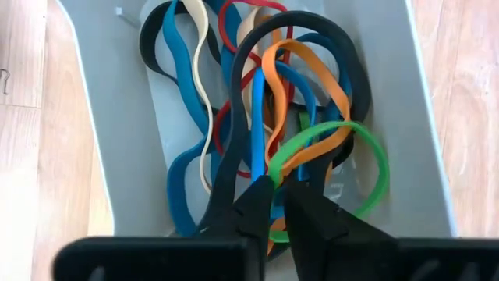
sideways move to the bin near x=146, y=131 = 78 millimeters to the left.
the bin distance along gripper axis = 58 millimeters.
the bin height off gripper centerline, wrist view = 5 millimeters up.
